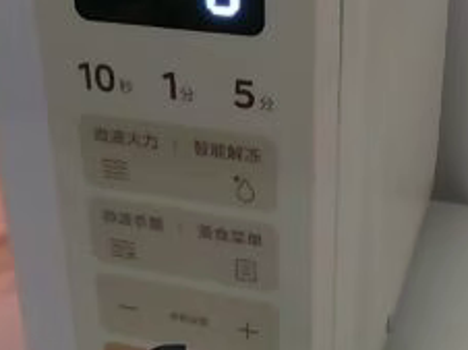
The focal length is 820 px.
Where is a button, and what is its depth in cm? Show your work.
Location: (162, 313)
Endpoints: (97, 301), (279, 335)
Size in the image = sqrt((279 - 97)**2 + (335 - 301)**2) = 185 px
Real size ~ 5.9 cm
Depth = focal length * real size / size in the image = 820 * 5.9 / 185 = 26.2 cm
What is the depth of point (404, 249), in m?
0.419
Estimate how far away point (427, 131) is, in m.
0.450
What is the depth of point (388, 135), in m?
0.298
